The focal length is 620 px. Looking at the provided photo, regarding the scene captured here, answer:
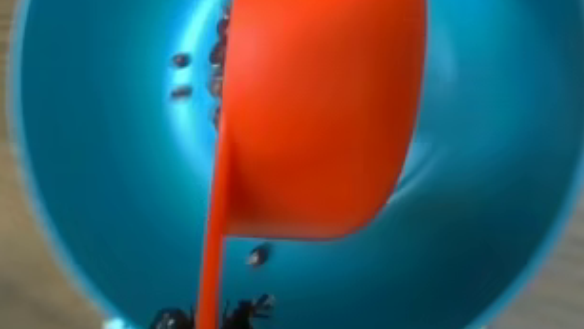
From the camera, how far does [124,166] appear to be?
0.722ft

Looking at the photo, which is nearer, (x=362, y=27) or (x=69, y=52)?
(x=362, y=27)

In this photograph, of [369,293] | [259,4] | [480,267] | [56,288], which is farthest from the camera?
[56,288]

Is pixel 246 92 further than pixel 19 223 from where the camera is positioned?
No

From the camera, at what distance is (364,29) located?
0.306ft

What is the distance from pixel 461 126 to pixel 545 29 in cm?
4.7

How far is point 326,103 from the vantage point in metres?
0.09

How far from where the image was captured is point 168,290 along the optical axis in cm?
20.0

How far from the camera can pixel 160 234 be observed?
21.5 centimetres

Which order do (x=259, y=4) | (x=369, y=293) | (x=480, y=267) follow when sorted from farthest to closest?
(x=369, y=293)
(x=480, y=267)
(x=259, y=4)

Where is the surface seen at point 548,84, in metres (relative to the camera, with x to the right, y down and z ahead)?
(0.068, -0.022, 0.173)

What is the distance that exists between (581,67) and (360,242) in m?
0.10

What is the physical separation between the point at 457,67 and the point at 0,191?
9.83 inches

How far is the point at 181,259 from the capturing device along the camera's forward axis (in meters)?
0.21

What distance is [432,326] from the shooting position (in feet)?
0.53

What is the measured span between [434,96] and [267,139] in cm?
13.2

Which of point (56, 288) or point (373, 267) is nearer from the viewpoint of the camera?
point (373, 267)

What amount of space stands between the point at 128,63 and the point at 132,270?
0.08 meters

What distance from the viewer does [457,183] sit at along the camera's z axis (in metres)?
0.21

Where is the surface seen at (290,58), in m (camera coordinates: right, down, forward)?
(0.000, -0.016, 0.091)

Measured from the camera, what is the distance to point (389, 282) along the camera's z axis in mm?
199

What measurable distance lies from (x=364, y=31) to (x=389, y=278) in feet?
0.40

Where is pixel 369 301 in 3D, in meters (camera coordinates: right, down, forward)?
(0.023, 0.041, 0.194)
